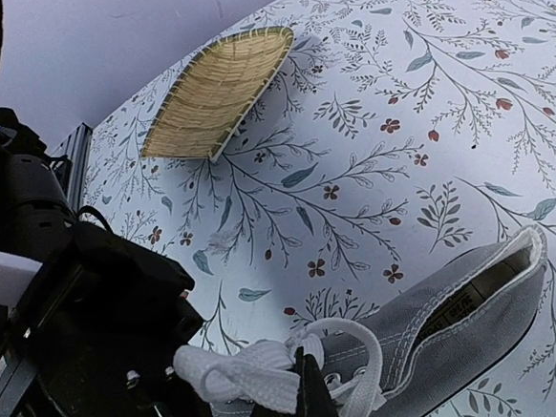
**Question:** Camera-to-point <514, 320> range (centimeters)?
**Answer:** 12.4 centimetres

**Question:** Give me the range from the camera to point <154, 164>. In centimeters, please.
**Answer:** 38.3 centimetres

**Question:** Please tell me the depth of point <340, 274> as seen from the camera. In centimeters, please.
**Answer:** 21.8 centimetres

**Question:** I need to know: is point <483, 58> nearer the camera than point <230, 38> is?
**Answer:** Yes

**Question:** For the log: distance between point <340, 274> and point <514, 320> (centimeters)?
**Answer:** 11.9 centimetres

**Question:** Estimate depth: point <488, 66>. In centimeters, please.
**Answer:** 24.4 centimetres

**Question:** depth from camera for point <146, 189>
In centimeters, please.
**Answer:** 36.4 centimetres

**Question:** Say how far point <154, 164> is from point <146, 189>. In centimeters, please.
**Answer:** 3.7 centimetres

